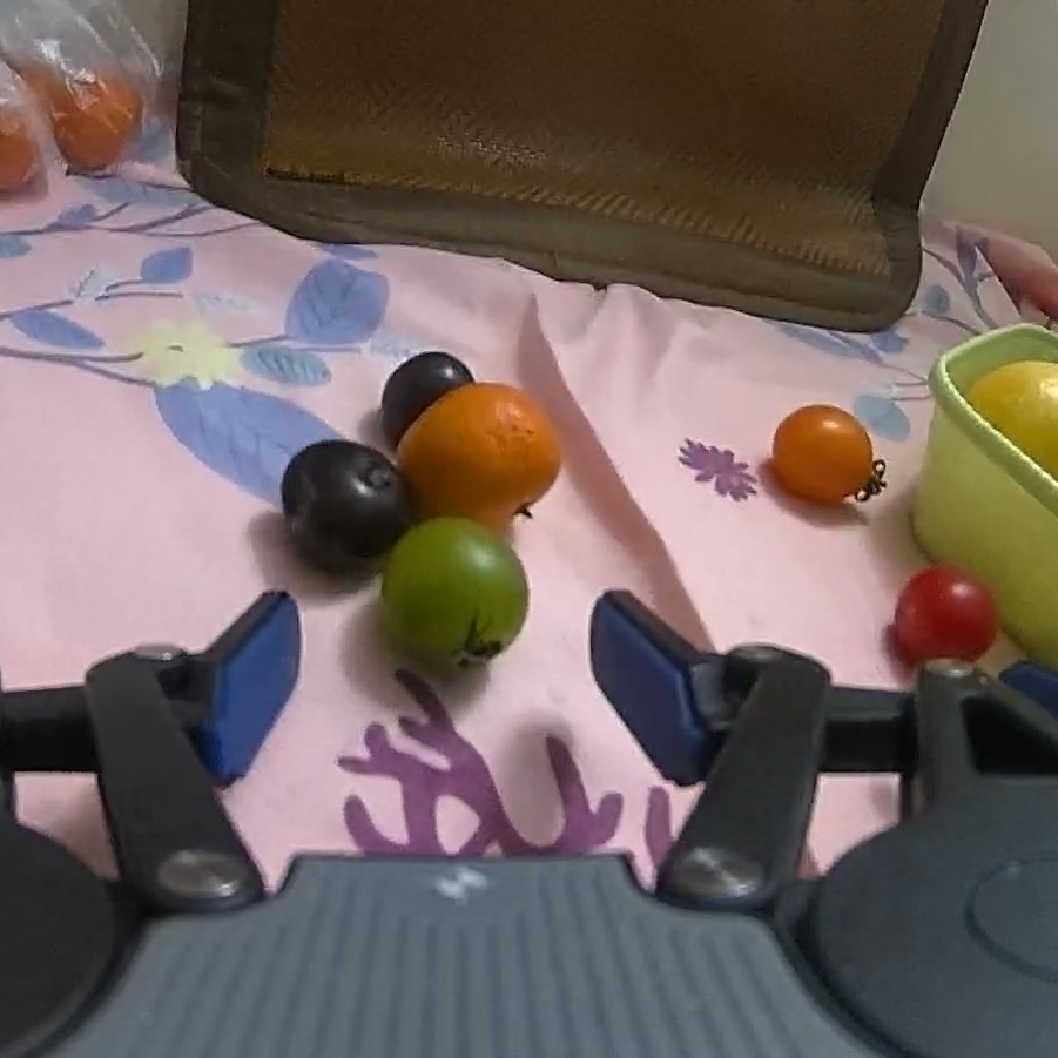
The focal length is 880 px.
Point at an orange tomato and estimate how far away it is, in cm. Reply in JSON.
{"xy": [826, 462], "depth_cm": 24.3}
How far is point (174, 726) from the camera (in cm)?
8.4
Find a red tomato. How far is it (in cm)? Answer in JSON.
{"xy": [943, 610], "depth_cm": 19.4}
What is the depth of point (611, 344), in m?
0.29
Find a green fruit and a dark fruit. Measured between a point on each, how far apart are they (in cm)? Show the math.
Green fruit: pixel (453, 588), depth ≈ 15.6 cm
Dark fruit: pixel (343, 493), depth ≈ 17.2 cm
Offset across the image ≈ 2.7 cm
Depth offset = 17.2 − 15.6 = 1.6 cm
Total distance = √(offset across the image² + depth offset²) = √(2.7² + 1.6²) = 3.1 cm
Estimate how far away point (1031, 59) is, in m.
0.41
